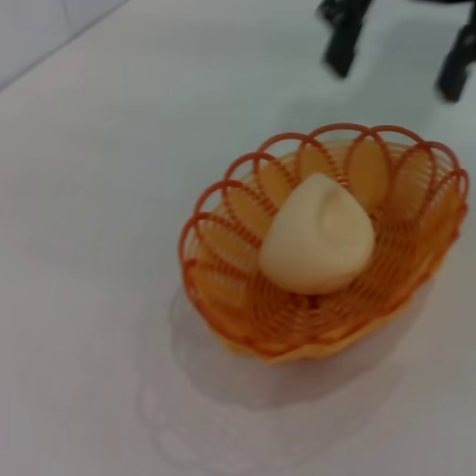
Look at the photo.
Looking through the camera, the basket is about 0.304 meters away.
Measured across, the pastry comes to 0.060 meters.
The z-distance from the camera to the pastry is 0.327 meters.
